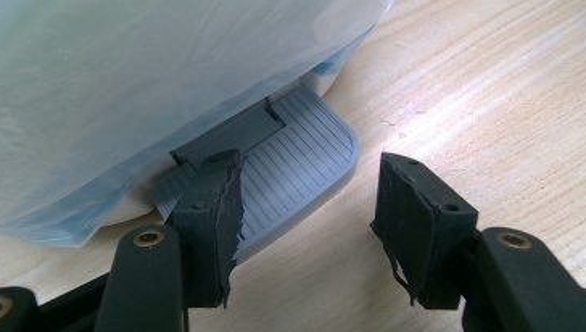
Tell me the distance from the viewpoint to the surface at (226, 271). About 0.080m.
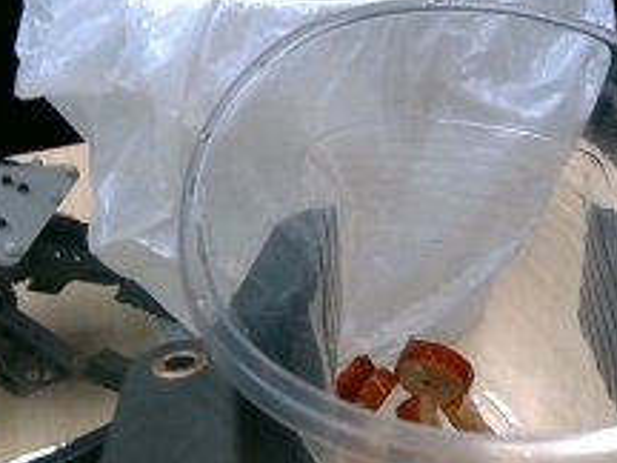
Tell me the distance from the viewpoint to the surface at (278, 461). About 0.074m.
